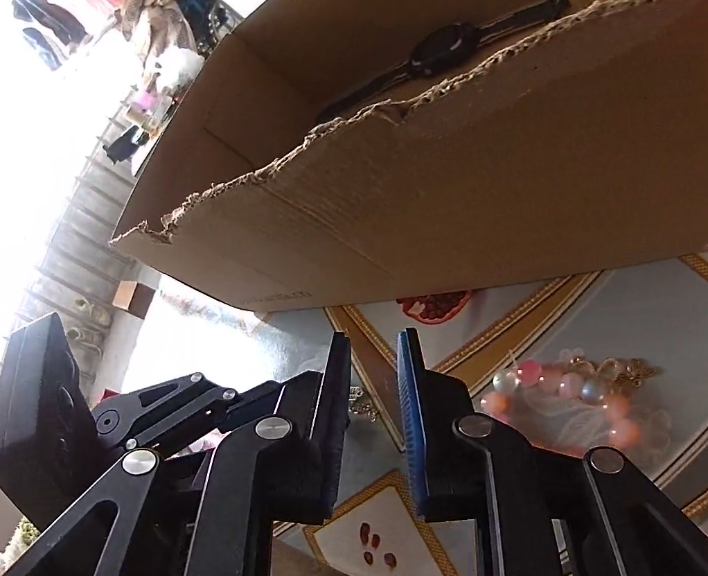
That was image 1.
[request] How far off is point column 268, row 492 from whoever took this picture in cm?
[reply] roughly 7.2 centimeters
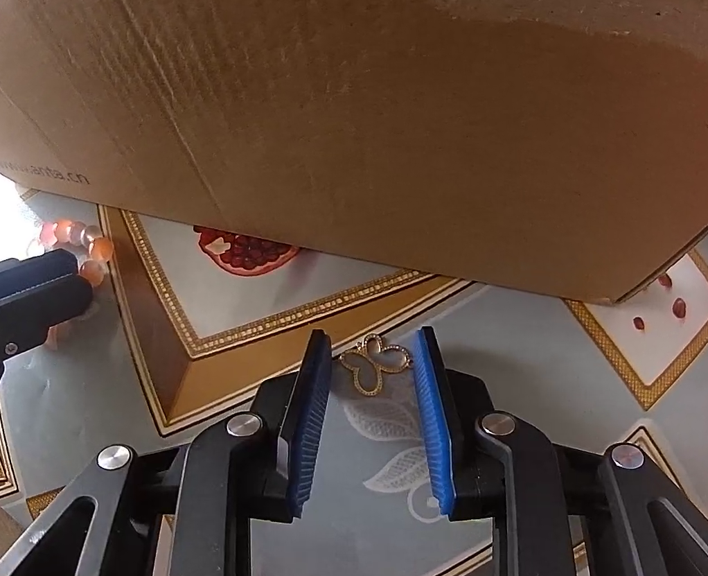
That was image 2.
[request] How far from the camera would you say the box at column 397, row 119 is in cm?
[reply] roughly 7.7 centimeters
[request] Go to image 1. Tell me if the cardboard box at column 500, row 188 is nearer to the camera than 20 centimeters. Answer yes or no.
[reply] yes
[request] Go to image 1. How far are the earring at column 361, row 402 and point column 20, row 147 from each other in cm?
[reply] roughly 276.3 centimeters
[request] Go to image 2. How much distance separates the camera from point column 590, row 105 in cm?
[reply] roughly 6.0 centimeters
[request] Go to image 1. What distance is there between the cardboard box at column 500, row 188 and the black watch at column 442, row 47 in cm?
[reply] roughly 19.5 centimeters
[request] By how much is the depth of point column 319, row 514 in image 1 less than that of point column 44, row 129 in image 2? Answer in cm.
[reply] 3.8 centimeters
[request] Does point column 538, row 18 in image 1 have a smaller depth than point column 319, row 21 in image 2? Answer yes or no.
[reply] no
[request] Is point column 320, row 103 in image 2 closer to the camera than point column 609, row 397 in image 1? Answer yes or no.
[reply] yes
